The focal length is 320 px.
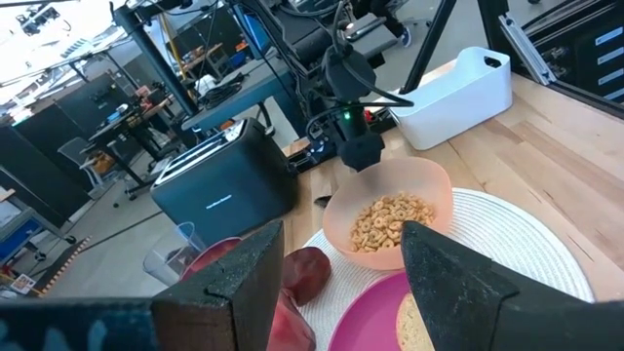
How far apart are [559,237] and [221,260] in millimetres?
376

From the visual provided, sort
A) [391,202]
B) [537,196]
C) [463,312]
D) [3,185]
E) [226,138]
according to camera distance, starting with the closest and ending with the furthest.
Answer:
[463,312] → [537,196] → [391,202] → [226,138] → [3,185]

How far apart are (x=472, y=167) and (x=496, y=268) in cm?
44.5

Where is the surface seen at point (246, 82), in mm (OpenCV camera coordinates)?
(-243, -341, 1117)

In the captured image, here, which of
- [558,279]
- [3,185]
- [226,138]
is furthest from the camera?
[3,185]

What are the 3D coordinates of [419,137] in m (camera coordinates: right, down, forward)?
(0.180, -0.070, 0.544)

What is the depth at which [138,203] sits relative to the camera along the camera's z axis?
407.6cm

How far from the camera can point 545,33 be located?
0.622 meters

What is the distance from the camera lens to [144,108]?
4.382 meters

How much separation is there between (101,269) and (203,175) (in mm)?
3292

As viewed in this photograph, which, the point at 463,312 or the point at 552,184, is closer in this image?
the point at 463,312

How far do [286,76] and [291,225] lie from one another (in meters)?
0.577

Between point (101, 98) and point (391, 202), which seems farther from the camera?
point (101, 98)

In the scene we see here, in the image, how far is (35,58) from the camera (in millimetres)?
4325

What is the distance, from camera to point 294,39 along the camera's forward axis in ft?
1.475

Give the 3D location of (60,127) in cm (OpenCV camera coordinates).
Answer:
(-357.4, -72.4, 440.0)

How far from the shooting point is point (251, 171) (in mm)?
555

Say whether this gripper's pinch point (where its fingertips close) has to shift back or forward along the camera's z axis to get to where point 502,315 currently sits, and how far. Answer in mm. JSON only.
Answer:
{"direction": "back", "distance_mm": 52}

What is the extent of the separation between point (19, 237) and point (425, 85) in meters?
4.923

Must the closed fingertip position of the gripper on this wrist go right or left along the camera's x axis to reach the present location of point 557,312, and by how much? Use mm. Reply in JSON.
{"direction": "right", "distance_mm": 26}

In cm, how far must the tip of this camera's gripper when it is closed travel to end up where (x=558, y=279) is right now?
29.8

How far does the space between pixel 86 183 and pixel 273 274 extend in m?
5.825

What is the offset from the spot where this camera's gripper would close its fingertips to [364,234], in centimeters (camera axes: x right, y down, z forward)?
(5.7, 5.7, 32.0)

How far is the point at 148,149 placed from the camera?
4.692 meters

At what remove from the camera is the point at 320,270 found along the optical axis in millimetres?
410

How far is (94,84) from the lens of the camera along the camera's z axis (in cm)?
390.2

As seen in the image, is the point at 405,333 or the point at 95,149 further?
the point at 95,149
